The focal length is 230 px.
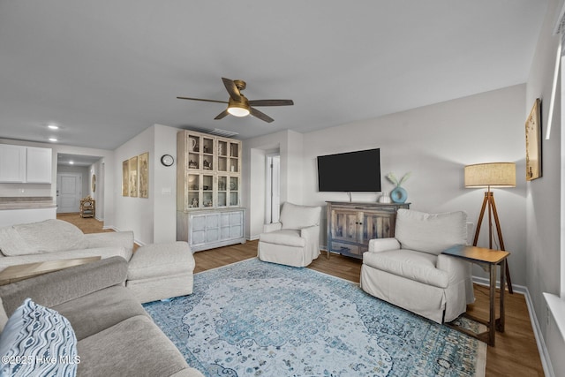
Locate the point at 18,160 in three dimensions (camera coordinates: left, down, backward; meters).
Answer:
(5.88, -0.63, -5.15)

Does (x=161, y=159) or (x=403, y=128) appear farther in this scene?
(x=161, y=159)

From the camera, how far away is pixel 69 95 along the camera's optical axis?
299 centimetres

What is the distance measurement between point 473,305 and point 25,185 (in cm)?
886

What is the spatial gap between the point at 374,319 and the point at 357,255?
1566mm

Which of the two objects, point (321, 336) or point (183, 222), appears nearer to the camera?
point (321, 336)

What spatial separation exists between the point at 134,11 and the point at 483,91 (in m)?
3.73

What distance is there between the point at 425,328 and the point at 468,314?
55 cm

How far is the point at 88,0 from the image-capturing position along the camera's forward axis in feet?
4.93

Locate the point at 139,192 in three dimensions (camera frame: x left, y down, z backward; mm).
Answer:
(2964, 73, -4812)

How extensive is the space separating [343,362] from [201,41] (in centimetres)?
266

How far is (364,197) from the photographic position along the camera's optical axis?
158 inches

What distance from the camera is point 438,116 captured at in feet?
10.7

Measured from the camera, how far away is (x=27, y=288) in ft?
4.46

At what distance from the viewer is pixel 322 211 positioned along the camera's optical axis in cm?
460

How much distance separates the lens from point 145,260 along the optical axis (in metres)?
2.35

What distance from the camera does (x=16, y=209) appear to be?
3879 millimetres

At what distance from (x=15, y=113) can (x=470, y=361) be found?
249 inches

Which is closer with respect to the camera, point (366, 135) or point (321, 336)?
point (321, 336)

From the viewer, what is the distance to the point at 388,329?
1.94 meters

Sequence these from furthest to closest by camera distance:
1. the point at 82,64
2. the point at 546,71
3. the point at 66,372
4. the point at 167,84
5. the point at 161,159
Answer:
the point at 161,159, the point at 167,84, the point at 82,64, the point at 546,71, the point at 66,372

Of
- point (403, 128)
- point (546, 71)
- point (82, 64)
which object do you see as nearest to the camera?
point (546, 71)

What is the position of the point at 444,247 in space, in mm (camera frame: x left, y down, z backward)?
(-1674, 611, -2393)
